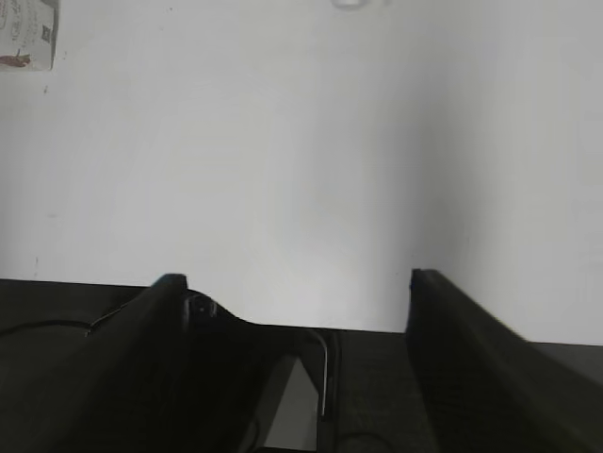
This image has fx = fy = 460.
how far do the fingers have to go forward to get to the small printed code
Use m. Leave out the unit.
=> 0.302
The small printed code is the target. How far do I shift sideways and vertically to align (m)? Leave out the unit. Positive means right and up.
=> -0.195, 0.047
